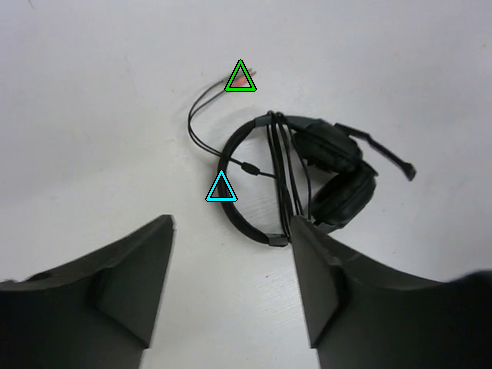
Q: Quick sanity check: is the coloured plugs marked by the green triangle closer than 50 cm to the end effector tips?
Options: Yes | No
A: Yes
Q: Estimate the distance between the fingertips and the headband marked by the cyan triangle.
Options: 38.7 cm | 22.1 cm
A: 22.1 cm
